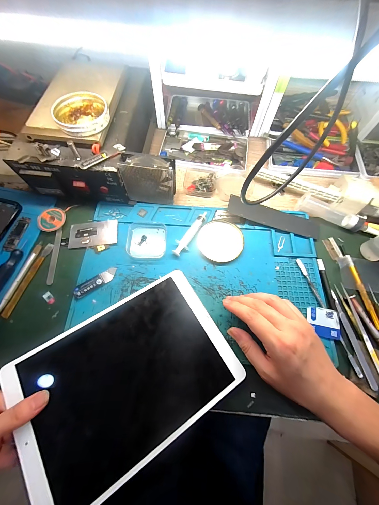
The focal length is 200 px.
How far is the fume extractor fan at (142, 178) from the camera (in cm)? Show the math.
Edge pixels: (118, 171), (175, 171)
True size ≈ 9.5 cm
Size in pixels = 175 − 118 = 57 px
Distance = focal length × true size / size in pixels = 200 × 9.5 / 57 = 33.3 cm
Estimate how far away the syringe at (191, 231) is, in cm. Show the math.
Edge pixels: (205, 211), (175, 255)
True size ≈ 8.9 cm
Size in pixels = √((205 − 175)² + (255 − 211)²) = 53 px
Distance = focal length × true size / size in pixels = 200 × 8.9 / 53 = 33.6 cm
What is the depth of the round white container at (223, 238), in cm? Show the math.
Edge pixels: (196, 241), (244, 241)
True size ≈ 8.0 cm
Size in pixels = 244 − 196 = 48 px
Distance = focal length × true size / size in pixels = 200 × 8.0 / 48 = 33.3 cm
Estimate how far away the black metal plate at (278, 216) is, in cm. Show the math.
Edge pixels: (228, 204), (319, 232)
True size ≈ 16.7 cm
Size in pixels = √((319 − 228)² + (232 − 204)²) = 95 px
Distance = focal length × true size / size in pixels = 200 × 16.7 / 95 = 35.2 cm
